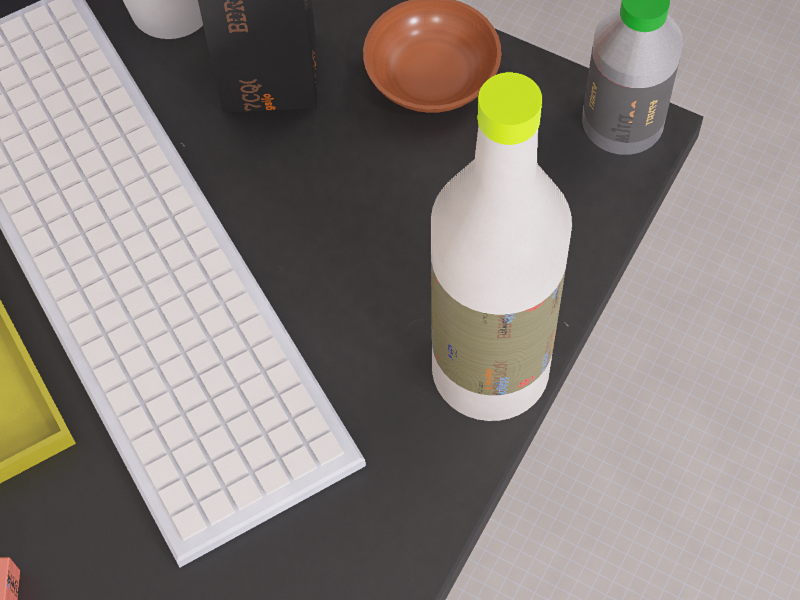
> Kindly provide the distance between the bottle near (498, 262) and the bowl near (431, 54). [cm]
Approximately 34.1 cm.
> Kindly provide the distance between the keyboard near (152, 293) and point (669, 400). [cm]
Approximately 80.4 cm.
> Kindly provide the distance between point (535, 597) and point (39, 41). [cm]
Approximately 78.0 cm.
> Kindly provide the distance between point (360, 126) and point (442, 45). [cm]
Approximately 8.9 cm.
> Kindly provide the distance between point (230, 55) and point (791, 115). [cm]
Approximately 98.5 cm.
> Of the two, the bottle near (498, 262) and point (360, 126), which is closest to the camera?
The bottle near (498, 262), I think.
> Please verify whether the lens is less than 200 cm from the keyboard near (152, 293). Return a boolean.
True
